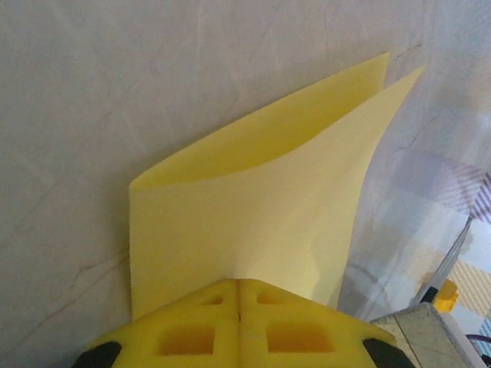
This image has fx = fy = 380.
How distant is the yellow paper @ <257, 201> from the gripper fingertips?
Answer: 2.5 centimetres
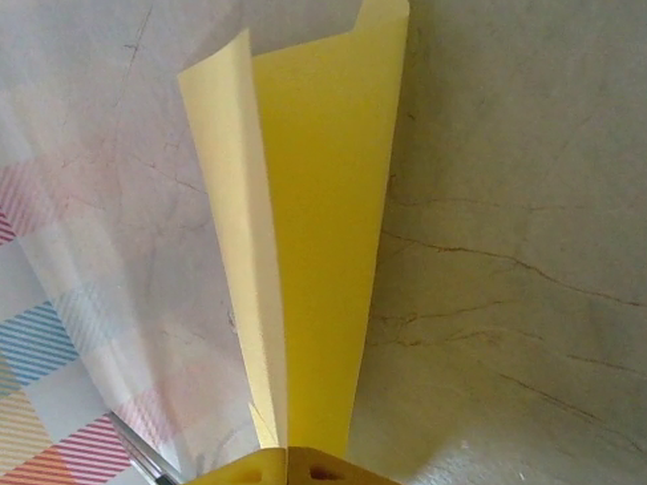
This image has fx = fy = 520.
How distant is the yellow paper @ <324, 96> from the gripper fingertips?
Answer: 6.5 centimetres
